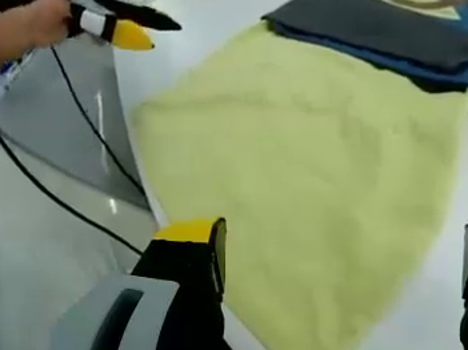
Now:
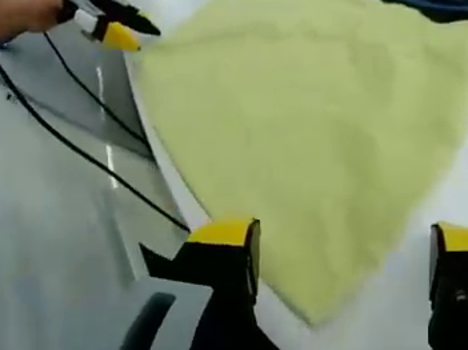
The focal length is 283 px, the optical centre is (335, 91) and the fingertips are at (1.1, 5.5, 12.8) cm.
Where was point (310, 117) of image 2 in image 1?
[300, 198]
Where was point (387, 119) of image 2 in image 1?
[373, 203]
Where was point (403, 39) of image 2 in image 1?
[393, 112]
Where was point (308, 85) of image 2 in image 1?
[299, 164]
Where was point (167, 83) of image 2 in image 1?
[163, 147]
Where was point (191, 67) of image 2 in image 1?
[187, 133]
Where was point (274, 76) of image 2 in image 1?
[266, 152]
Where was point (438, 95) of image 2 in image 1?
[423, 179]
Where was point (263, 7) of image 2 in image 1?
[256, 68]
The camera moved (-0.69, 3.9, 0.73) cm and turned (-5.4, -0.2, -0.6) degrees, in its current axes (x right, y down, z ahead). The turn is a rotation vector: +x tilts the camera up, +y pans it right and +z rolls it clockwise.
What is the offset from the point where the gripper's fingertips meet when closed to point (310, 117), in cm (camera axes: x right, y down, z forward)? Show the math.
In image 1: (300, 198)
Lens distortion: too large to triangulate
Depth ~ 18.0 cm
Right of the camera = (x - centre x) * depth / focal length = (310 - 335) * 18.0 / 283 = -1.6 cm
Down from the camera = (y - centre y) * depth / focal length = (117 - 91) * 18.0 / 283 = 1.7 cm
From the fingertips = (right, down, depth) - fingertips = (-1.6, 1.7, 18.0) - (1.1, 5.5, 12.8) = (-2.7, -3.8, 5.2) cm
If I closed now, would that point be between the fingertips? no
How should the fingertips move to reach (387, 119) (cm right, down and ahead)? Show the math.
In image 1: (373, 203)
Lens distortion: too large to triangulate
Depth ~ 16.6 cm
Right of the camera = (x - centre x) * depth / focal length = (387 - 335) * 16.6 / 283 = 3.1 cm
Down from the camera = (y - centre y) * depth / focal length = (119 - 91) * 16.6 / 283 = 1.6 cm
From the fingertips = (right, down, depth) - fingertips = (3.1, 1.6, 16.6) - (1.1, 5.5, 12.8) = (2.0, -3.9, 3.8) cm
If I closed now, would that point be between the fingertips? no
